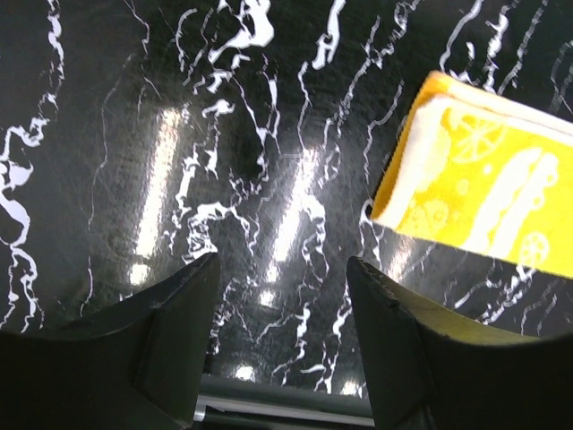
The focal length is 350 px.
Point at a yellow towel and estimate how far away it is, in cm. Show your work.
Position in the image: (478, 179)
Edges: (470, 250), (510, 100)
Size in the image = sqrt((510 - 470)**2 + (250 - 100)**2) = 155 px
Real size ~ 12.6 cm
Distance from the camera = focal length * real size / size in the image = 350 * 12.6 / 155 = 28.5 cm
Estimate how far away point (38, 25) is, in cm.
22.2
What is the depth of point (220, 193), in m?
0.269
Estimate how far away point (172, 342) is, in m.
0.092
